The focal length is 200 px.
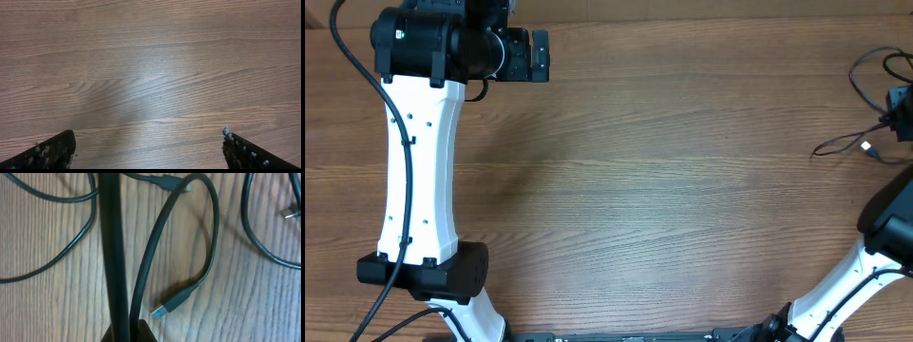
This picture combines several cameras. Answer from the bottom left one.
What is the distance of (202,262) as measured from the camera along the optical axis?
18.8 centimetres

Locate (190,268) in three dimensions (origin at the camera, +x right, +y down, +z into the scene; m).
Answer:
(0.037, 0.010, 0.190)

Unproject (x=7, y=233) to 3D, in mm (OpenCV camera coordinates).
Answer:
(-155, -26, 206)

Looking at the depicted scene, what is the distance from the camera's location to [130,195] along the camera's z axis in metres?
0.191

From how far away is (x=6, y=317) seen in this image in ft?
0.695

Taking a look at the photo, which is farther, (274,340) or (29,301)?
(29,301)

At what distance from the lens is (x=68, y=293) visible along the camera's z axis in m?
0.203

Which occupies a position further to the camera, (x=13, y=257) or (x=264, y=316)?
(x=13, y=257)

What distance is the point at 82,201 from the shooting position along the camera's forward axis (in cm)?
19.3

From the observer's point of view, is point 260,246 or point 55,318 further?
point 55,318

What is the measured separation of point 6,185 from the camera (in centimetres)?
20.2

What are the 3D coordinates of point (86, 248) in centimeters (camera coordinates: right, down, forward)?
(-6.4, -0.9, 19.8)

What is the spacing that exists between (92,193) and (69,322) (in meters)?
0.134

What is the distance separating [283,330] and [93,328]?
6.93 inches

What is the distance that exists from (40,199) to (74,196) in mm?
38

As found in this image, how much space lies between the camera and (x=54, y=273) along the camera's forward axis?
0.203 meters

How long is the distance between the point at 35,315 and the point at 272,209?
252mm

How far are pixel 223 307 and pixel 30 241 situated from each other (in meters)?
0.203

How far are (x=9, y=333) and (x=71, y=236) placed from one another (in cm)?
13.2

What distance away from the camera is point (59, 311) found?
0.205 meters

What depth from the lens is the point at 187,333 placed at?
19.4 centimetres
